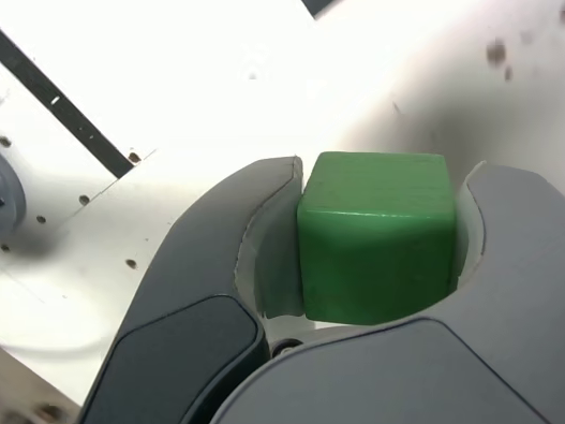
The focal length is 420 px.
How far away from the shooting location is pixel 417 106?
0.257 meters

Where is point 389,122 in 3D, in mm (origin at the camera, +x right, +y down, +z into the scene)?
(69, -57, 265)

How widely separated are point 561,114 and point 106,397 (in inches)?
10.98

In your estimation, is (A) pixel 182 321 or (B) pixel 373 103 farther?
(B) pixel 373 103

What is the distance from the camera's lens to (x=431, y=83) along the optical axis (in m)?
0.247

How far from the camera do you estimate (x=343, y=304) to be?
11.2 cm

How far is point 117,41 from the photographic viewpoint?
269 mm

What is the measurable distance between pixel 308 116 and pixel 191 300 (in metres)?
0.213

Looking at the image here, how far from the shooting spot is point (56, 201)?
0.347 meters

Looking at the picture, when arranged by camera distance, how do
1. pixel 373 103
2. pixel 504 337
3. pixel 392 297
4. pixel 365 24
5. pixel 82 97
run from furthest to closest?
pixel 82 97 → pixel 373 103 → pixel 365 24 → pixel 392 297 → pixel 504 337

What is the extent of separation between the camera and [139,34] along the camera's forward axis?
10.39 inches

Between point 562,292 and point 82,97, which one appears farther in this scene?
point 82,97

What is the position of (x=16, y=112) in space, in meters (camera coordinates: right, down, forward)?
(-0.193, -0.073, 0.309)

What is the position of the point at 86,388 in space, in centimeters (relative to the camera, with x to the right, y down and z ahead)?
(-21.9, 19.7, 48.3)

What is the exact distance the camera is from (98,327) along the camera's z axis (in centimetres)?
42.4

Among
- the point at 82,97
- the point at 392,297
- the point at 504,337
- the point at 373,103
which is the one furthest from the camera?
the point at 82,97

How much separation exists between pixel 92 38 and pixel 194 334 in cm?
26.3

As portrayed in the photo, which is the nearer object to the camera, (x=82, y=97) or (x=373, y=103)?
(x=373, y=103)

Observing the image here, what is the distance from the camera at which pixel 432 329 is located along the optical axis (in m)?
0.060

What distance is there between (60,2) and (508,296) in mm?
301

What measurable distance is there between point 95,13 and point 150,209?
0.143 metres

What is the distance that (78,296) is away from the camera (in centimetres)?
40.4

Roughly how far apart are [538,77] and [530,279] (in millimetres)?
222
